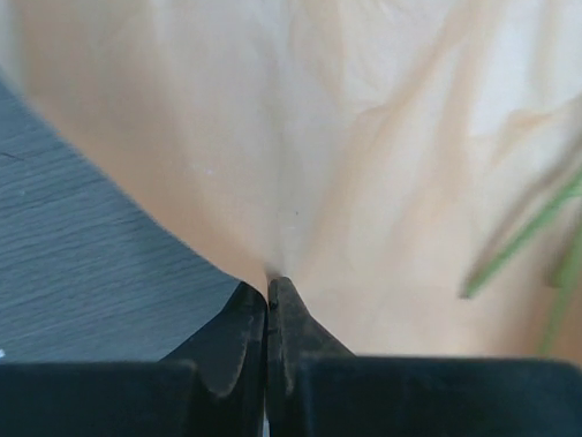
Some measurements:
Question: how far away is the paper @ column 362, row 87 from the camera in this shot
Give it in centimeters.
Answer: About 20.2 cm.

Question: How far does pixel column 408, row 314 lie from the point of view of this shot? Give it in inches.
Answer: About 8.7 in.

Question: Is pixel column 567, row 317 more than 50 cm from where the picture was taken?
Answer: No.

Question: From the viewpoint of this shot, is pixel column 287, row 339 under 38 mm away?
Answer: No.

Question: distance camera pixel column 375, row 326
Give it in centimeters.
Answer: About 22.1 cm.

